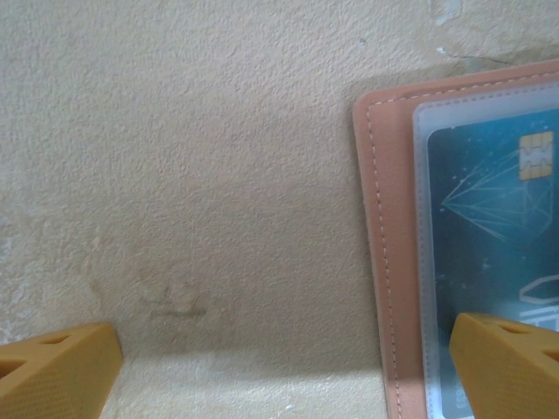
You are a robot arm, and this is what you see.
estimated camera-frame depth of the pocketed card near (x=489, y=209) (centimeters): 8.5
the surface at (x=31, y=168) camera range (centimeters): 8.4
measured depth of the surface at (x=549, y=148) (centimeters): 8.3
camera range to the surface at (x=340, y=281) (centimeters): 9.6
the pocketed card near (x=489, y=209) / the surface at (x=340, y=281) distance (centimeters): 4.3
